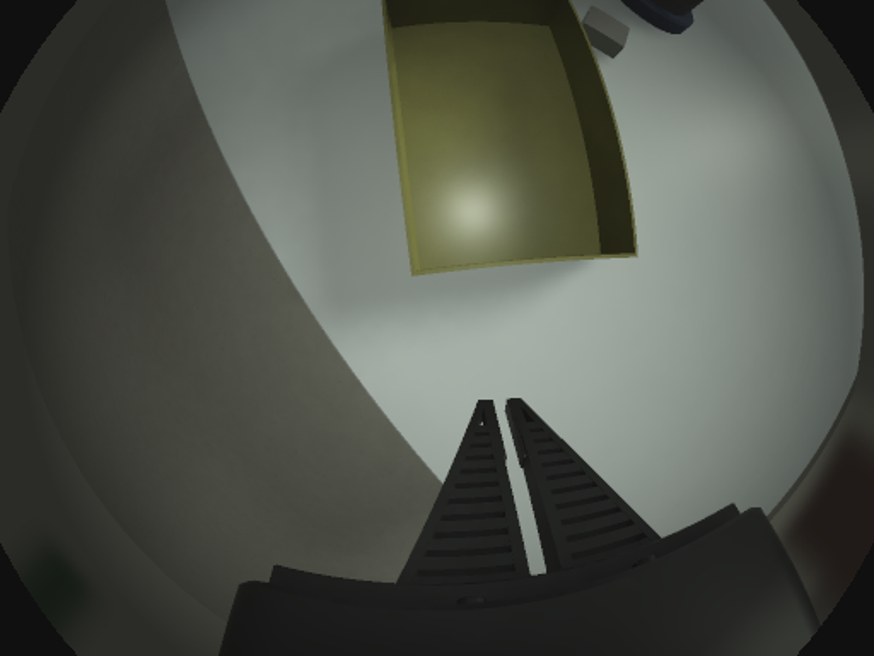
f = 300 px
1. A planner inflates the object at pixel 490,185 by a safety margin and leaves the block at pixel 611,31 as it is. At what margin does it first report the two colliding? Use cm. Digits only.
1.8
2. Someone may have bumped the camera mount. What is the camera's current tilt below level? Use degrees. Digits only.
78
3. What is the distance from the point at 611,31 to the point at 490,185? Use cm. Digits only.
16.3
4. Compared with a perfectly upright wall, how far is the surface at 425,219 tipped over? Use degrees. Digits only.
90
